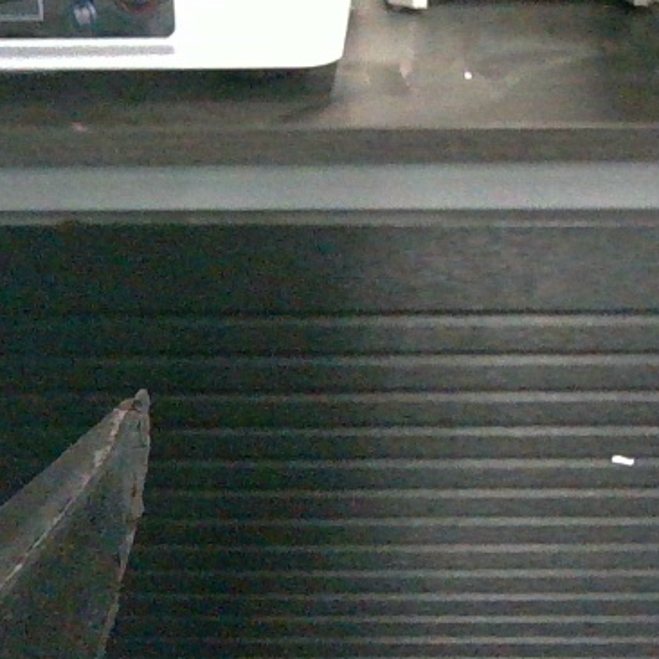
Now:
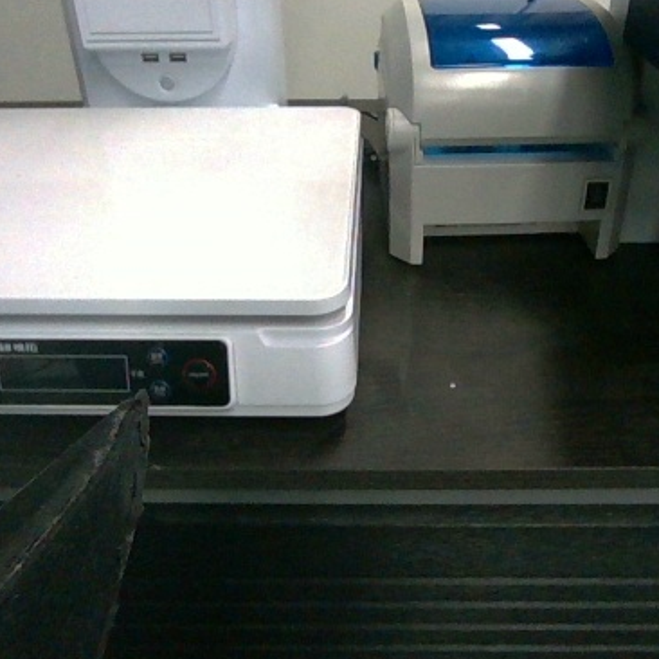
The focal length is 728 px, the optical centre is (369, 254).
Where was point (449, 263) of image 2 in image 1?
[460, 12]
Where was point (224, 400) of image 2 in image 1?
[166, 30]
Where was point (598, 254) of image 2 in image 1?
[637, 0]
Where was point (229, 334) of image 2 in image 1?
out of view
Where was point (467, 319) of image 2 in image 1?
[483, 43]
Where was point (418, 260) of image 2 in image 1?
[423, 1]
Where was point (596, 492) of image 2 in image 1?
[658, 172]
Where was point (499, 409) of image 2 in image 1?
[527, 95]
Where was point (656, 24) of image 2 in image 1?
out of view
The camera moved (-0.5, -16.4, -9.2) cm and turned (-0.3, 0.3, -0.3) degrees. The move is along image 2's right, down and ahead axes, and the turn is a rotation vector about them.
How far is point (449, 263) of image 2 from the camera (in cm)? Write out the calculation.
Same point in image 1: (460, 12)
Lens distortion: small
Corrected for the turn = (460, 12) rotated by (0.3, -0.3, 0.3) degrees = (458, 8)
Disparity in y = 8 - 263 = -255 px
Pixels from centre = 8 - 254 = -246 px
Depth = (focal length * move down - pixels from centre * move ahead) / disparity = (728 * (-16.4) - (-246) * (-9.2)) / (-255) = (-11939.2 - 2263.2) / (-255) = -14202.4 / (-255) = 55.7 cm
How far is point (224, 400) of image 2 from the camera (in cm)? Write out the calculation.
Same point in image 1: (166, 30)
Lens distortion: small
Corrected for the turn = (166, 30) rotated by (0.3, -0.3, 0.3) degrees = (163, 24)
Disparity in y = 24 - 400 = -376 px
Pixels from centre = 24 - 254 = -230 px
Depth = (focal length * move down - pixels from centre * move ahead) / disparity = (728 * (-16.4) - (-230) * (-9.2)) / (-376) = (-11939.2 - 2116) / (-376) = -14055.2 / (-376) = 37.4 cm
